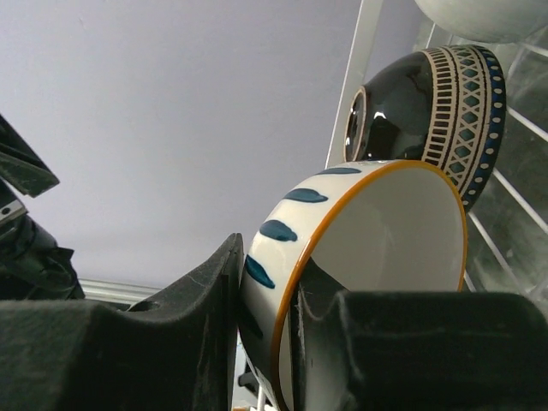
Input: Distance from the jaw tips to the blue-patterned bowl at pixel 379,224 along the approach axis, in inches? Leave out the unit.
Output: 0.6
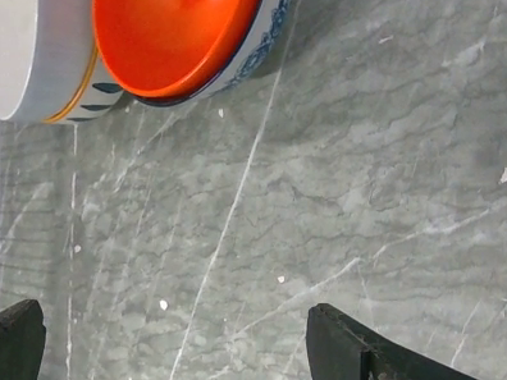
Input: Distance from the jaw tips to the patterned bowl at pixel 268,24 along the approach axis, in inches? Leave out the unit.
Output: 5.6
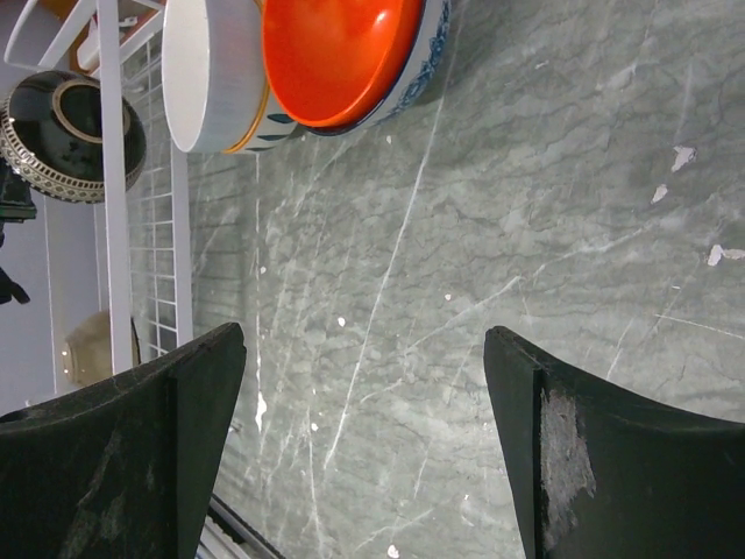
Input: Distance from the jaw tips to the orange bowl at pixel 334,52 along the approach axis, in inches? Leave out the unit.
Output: 7.2
